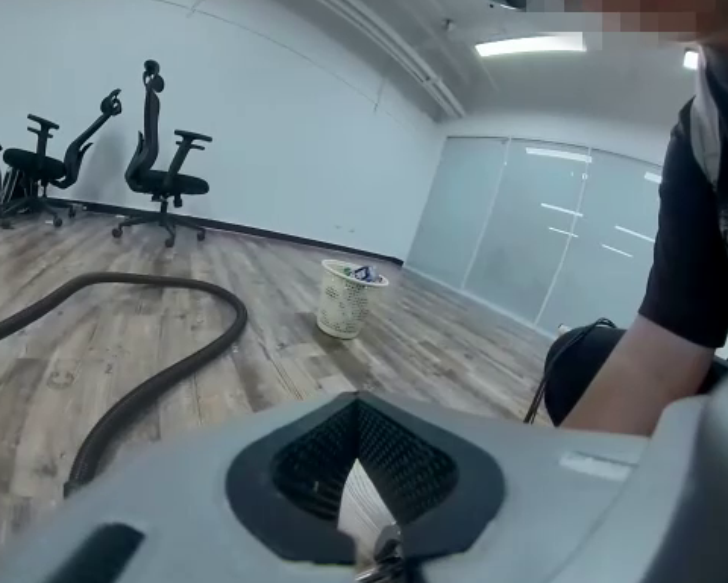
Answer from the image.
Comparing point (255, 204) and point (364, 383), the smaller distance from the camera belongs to point (364, 383).
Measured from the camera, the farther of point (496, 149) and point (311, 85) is point (496, 149).
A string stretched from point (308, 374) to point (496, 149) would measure 3.64 meters.
